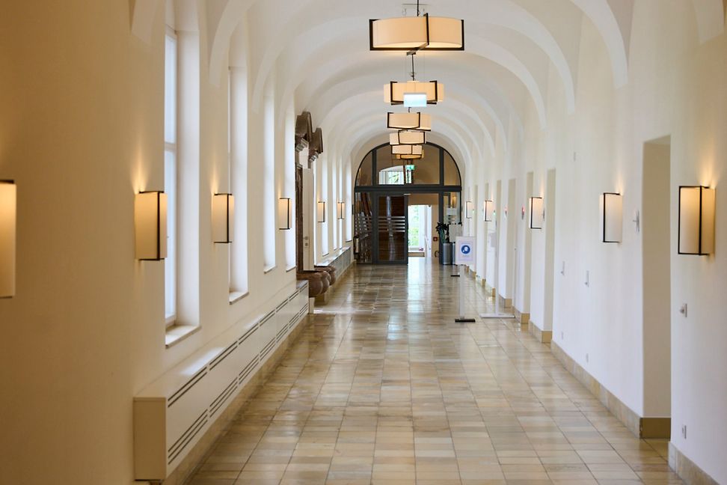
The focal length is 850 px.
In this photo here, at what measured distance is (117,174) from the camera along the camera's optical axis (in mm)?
4848

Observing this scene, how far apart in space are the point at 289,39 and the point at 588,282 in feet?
15.6

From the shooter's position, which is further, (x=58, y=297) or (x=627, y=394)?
(x=627, y=394)

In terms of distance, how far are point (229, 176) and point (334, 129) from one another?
13214 millimetres

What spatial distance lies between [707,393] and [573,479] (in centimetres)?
113

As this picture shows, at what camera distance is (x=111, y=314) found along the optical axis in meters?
4.73

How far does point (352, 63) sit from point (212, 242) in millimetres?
8596

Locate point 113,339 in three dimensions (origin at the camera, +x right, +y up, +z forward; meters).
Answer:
(-1.40, -0.54, 4.74)

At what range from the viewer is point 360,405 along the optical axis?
27.4 ft

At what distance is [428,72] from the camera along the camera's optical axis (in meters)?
16.5

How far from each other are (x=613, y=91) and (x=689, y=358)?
3.26m

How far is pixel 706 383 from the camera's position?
5.49 metres

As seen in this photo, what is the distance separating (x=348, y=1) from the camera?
11.0 m

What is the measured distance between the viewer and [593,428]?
743cm

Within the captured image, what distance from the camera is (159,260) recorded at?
5.68 meters

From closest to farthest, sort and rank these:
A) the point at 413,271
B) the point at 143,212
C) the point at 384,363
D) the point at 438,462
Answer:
1. the point at 143,212
2. the point at 438,462
3. the point at 384,363
4. the point at 413,271

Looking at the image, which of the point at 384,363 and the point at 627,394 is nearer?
the point at 627,394

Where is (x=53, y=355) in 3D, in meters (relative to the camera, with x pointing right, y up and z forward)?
(-1.40, -0.51, 3.83)

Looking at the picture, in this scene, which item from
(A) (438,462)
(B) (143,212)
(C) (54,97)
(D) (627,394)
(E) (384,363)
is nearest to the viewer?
(C) (54,97)

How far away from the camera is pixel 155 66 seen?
571cm

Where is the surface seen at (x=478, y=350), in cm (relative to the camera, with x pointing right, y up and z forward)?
(158, -149, 1171)

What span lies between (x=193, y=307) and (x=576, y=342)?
4.80 meters

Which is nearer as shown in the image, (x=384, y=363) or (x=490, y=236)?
(x=384, y=363)
